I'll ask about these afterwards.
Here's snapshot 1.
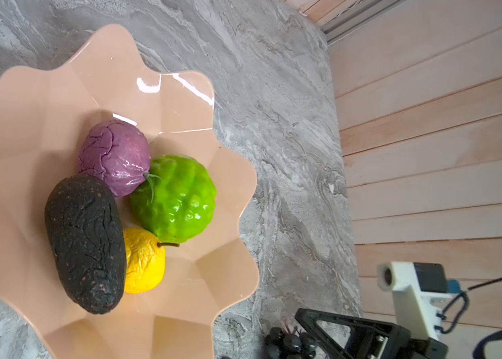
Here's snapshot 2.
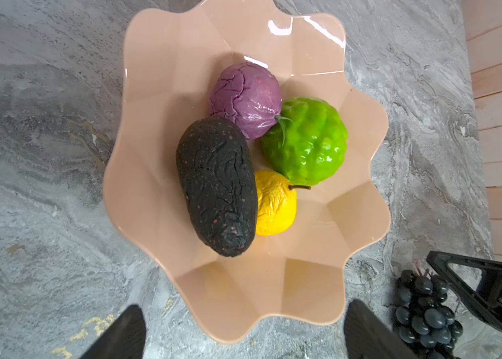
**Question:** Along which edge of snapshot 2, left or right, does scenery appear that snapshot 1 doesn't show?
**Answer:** Left

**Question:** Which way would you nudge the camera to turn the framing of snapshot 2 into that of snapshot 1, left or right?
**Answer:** Right

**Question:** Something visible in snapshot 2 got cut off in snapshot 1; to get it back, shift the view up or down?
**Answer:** Down

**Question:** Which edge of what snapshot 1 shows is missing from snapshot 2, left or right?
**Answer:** Right

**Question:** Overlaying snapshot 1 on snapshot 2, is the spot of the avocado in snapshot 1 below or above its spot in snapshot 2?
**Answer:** Below

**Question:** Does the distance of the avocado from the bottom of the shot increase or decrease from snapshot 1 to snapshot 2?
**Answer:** Increase

